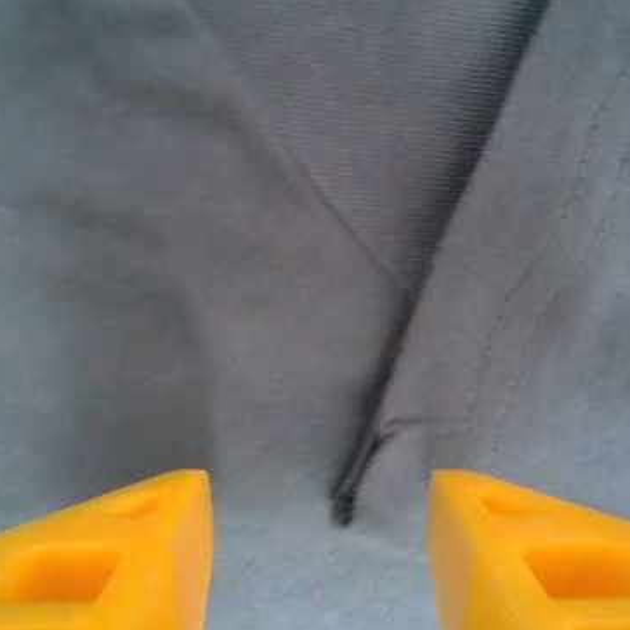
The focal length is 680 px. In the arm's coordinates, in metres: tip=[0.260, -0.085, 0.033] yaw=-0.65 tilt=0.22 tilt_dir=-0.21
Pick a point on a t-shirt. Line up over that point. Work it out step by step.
T-shirt: pixel (290, 91)
Going straight down, the gripper lands at: (297, 432)
Offset right in the image ~ -0.001 m
Offset up in the image ~ 0.054 m
Image right, in the arm's axes = (cos(yaw), sin(yaw)) = (cos(-0.65), sin(-0.65)) = (0.796, -0.605)
Image up, in the arm's axes = (-sin(yaw), cos(yaw)) = (0.605, 0.796)
Move = offset right * image right + offset up * image up = -0.001 * (0.796, -0.605) + 0.054 * (0.605, 0.796) = (0.032, 0.044) m
Goal = tip + move = (0.260, -0.085) + (0.032, 0.044) = (0.292, -0.041) m
Distance to move = sqrt(0.032**2 + 0.044**2) = 0.054 m
Lined up before moving (within 0.02 m)? 0.054 >= 0.02, so no
